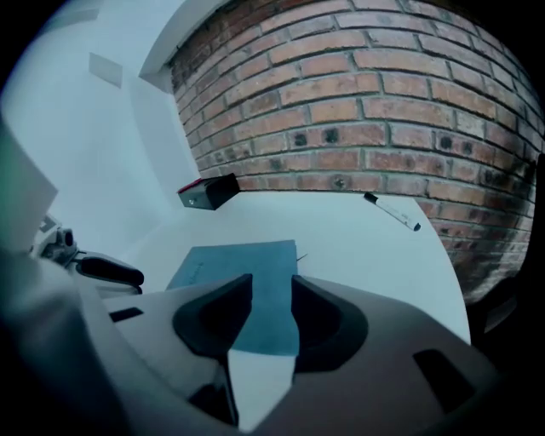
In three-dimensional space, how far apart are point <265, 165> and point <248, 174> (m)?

0.083 metres

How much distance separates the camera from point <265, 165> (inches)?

15.5 inches

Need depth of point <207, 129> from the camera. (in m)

0.414 metres

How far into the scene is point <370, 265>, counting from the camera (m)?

0.142 metres

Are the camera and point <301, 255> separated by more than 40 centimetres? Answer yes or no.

No

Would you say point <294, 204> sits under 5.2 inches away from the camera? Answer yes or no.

No

